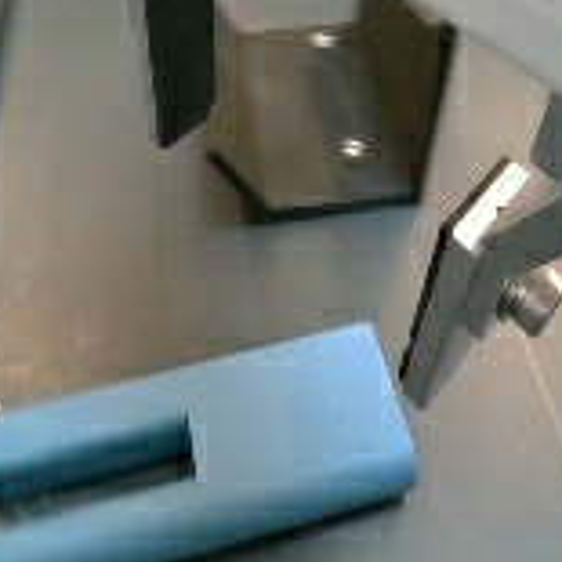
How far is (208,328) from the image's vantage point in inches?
9.64

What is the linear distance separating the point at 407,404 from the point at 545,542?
6.1cm

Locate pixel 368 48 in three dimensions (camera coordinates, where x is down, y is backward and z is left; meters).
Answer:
(-0.099, -0.335, -0.049)

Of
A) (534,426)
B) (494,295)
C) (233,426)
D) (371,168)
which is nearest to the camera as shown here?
(494,295)

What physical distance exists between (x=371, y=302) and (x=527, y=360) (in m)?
0.068

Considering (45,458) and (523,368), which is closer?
(45,458)

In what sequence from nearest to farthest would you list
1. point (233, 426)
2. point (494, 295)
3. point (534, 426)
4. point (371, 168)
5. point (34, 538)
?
point (494, 295) → point (34, 538) → point (233, 426) → point (534, 426) → point (371, 168)

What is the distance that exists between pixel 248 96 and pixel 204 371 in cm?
14.6

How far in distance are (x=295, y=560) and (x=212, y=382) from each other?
0.184 feet

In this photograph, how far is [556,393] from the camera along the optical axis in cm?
23.5

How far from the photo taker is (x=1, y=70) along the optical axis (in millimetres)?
338

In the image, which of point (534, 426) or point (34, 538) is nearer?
point (34, 538)

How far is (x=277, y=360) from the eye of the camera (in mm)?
213

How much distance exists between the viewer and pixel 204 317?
248 mm

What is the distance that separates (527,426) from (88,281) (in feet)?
0.632

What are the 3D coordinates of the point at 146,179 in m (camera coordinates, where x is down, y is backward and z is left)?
(-0.039, -0.293, 0.069)

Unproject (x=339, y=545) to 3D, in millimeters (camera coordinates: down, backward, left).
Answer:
(71, -198, -21)

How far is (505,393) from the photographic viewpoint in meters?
0.234

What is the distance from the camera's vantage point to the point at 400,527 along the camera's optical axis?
0.202 metres

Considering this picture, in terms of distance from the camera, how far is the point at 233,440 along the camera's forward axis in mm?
195

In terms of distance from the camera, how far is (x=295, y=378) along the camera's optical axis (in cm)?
20.9

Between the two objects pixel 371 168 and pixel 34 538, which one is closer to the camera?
pixel 34 538
